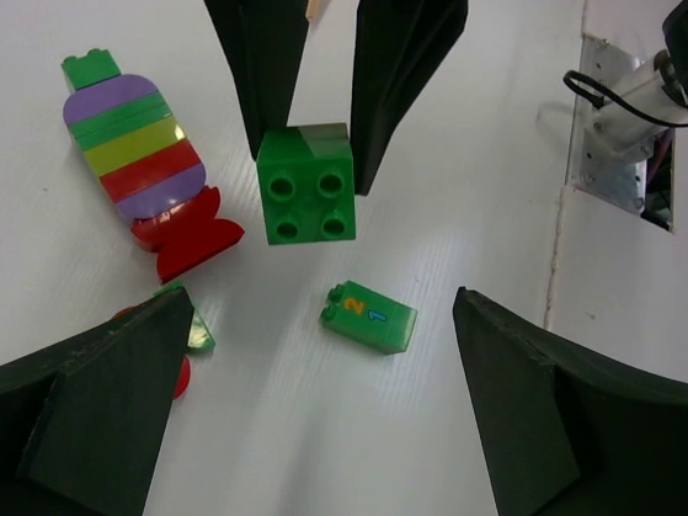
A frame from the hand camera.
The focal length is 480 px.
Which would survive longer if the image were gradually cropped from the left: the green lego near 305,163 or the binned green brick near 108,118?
The green lego

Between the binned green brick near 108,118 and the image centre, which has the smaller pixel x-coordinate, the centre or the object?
The object

